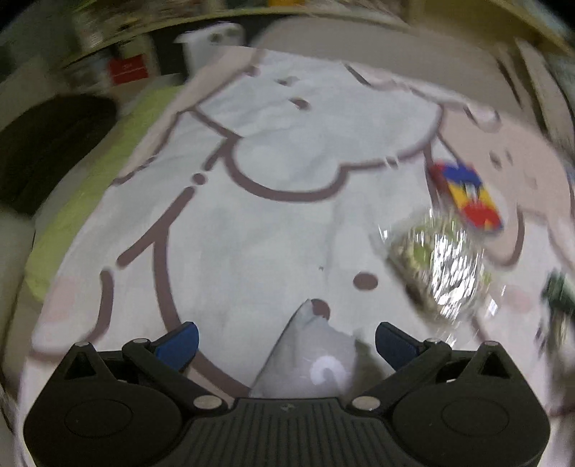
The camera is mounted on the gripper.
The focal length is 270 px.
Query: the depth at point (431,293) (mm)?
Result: 169
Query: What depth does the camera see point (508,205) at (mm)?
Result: 243
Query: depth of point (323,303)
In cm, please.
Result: 18.6
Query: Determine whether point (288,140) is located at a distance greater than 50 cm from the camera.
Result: Nope
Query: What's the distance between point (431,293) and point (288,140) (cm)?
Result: 20.2
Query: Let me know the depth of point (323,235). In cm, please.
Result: 21.2
